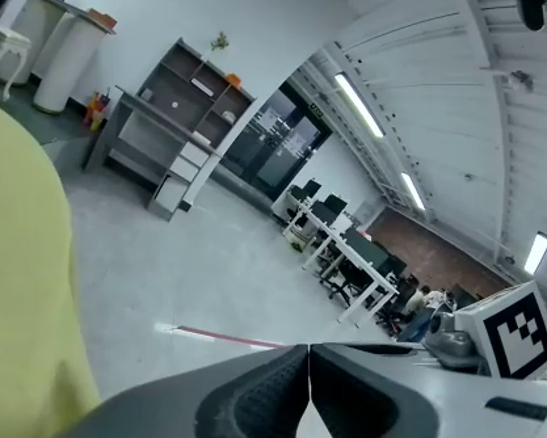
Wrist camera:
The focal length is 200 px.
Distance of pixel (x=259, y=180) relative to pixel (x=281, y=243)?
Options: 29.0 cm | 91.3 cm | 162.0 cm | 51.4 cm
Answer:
162.0 cm
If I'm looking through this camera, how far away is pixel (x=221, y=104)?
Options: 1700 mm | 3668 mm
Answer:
1700 mm
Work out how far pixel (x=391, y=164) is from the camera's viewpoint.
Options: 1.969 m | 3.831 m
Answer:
3.831 m
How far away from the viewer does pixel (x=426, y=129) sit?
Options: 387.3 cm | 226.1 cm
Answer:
226.1 cm
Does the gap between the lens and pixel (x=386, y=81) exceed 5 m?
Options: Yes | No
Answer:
No
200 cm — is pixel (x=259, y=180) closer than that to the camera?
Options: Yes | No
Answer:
No
